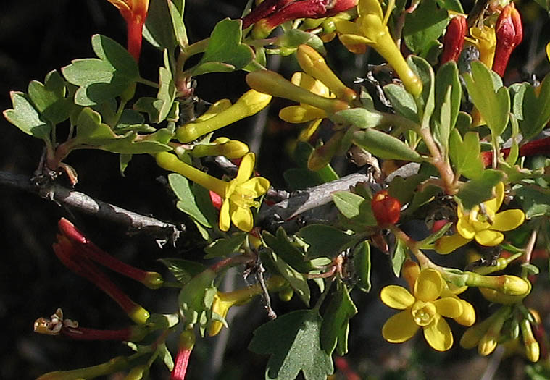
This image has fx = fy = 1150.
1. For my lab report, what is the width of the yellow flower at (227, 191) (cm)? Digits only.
1.1
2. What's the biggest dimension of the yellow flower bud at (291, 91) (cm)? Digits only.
1.4
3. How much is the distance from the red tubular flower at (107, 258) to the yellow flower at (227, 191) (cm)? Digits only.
2.6
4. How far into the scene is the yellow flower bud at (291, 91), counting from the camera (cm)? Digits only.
15.3
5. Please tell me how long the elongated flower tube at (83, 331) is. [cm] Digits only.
1.7
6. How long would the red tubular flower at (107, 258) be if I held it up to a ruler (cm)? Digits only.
1.8
